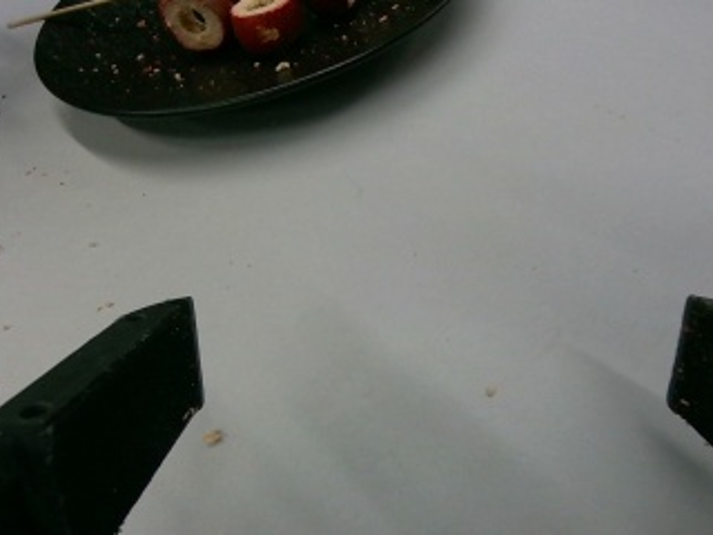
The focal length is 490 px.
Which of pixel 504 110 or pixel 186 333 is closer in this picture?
pixel 186 333

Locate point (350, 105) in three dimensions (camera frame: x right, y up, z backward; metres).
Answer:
(-0.002, 0.064, -0.191)

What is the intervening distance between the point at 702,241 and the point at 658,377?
4.3 cm

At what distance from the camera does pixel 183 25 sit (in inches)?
8.19

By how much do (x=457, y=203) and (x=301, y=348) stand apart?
65 millimetres

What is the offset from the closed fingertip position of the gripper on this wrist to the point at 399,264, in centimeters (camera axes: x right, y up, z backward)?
(-0.4, 0.7, -3.0)

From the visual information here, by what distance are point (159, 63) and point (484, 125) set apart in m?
0.145

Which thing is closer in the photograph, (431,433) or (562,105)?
(431,433)

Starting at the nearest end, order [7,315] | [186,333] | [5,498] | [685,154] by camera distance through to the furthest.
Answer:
[5,498], [186,333], [685,154], [7,315]

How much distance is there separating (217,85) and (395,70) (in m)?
0.071

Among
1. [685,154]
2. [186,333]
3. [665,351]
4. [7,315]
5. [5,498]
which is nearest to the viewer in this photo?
[5,498]

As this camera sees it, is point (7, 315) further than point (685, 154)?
Yes

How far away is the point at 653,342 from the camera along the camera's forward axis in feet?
0.365

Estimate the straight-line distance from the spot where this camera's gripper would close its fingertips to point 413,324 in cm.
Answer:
2.0

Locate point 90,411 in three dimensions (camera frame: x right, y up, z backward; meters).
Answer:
(-0.033, -0.018, -0.062)

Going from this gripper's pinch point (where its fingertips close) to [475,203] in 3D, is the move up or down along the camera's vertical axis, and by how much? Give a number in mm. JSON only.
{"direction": "up", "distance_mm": 26}

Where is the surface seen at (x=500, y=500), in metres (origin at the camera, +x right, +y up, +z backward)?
(0.030, -0.049, -0.100)

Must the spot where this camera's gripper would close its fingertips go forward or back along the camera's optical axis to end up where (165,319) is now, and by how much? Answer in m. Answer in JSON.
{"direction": "back", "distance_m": 0.031}

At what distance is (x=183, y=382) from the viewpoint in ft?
0.276

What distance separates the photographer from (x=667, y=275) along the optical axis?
0.395 feet

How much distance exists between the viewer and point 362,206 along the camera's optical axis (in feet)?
0.518

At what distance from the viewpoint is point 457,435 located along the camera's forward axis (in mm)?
110

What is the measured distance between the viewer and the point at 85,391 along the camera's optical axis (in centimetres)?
6.1

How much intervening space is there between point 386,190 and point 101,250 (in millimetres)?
100

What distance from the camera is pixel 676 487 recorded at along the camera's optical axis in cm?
9.4

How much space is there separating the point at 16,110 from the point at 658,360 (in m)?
0.287

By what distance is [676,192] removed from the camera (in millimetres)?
134
